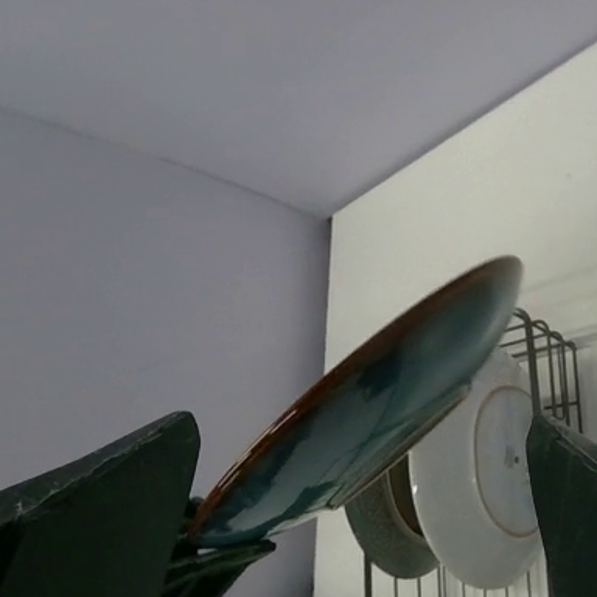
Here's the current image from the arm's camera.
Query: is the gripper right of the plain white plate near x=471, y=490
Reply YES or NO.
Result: NO.
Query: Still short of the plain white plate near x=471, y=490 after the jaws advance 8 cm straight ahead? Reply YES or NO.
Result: YES.
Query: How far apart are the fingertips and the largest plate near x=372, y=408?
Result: Approximately 7.4 cm.
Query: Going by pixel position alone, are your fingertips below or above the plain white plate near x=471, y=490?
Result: Above.
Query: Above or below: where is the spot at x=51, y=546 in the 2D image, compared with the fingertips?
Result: Below.
